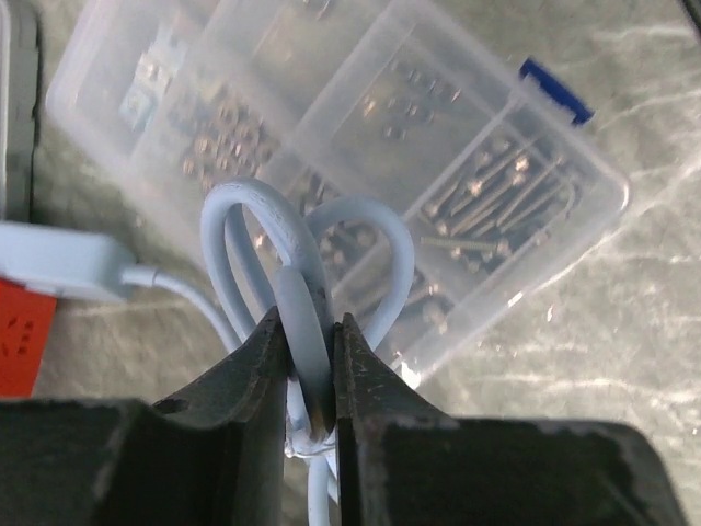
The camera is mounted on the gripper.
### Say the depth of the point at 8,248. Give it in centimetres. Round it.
I'd say 22 centimetres.

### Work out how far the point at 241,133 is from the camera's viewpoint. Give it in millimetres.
227 millimetres.

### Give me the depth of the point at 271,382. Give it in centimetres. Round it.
9 centimetres.

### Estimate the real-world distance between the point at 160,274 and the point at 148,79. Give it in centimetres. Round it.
Best guess: 10 centimetres.

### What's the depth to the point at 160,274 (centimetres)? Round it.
Roughly 25 centimetres.

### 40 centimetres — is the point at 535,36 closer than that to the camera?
yes

